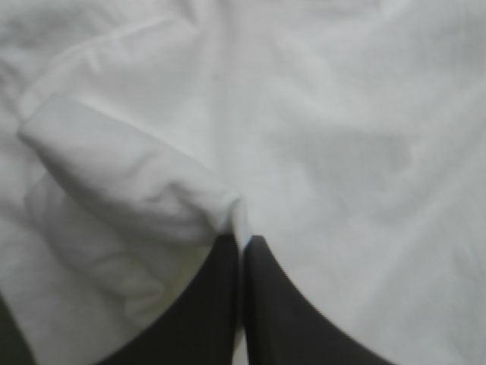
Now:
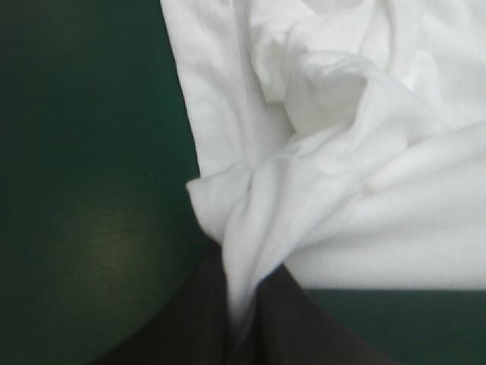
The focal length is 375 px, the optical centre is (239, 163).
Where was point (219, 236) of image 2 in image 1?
moved
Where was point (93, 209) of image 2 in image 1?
out of view
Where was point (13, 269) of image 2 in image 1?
out of view
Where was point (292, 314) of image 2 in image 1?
on the gripper
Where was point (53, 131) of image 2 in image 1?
out of view
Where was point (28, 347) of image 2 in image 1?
out of view
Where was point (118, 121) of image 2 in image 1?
out of view
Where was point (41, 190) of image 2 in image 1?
out of view
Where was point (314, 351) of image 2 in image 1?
on the gripper
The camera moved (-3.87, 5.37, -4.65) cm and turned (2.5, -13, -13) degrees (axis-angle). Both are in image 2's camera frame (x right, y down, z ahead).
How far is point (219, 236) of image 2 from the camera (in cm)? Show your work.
In image 1: it moved, so can't triangulate
Estimated depth ≈ 11.2 cm
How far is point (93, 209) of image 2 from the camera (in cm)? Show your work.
In image 1: out of view, so can't triangulate
Estimated depth ≈ 23.2 cm
